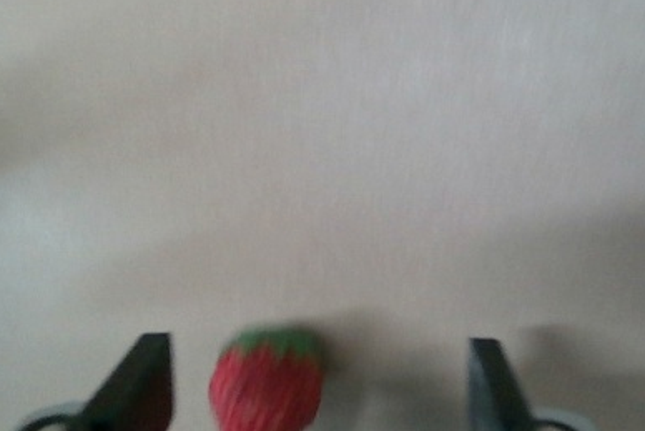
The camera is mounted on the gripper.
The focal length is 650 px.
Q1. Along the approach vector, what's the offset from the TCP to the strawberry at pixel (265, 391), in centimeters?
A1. Moving straight along its axis, the tool tip reaches the level of the strawberry at pixel (265, 391) after 1.8 centimeters.

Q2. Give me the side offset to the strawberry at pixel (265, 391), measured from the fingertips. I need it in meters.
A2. The horizontal offset in the image from the tool tip to the strawberry at pixel (265, 391) is 0.018 meters to the left.

